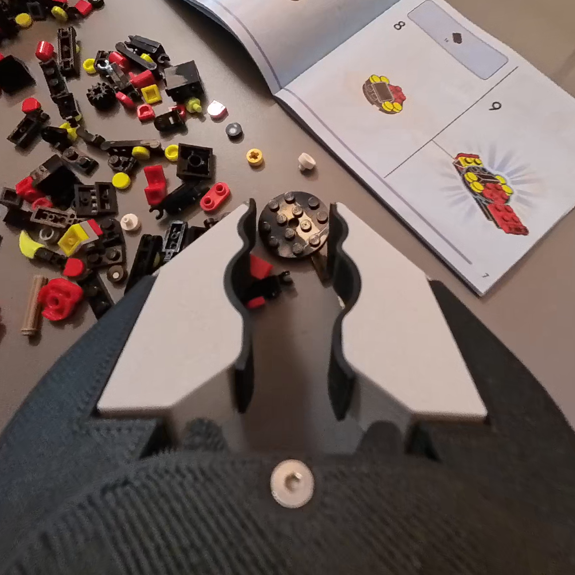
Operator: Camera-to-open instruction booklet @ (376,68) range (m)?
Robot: Roughly 0.165 m
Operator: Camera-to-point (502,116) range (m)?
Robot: Roughly 0.157 m
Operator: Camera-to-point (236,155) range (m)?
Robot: Roughly 0.167 m
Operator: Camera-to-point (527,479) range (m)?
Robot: Roughly 0.058 m
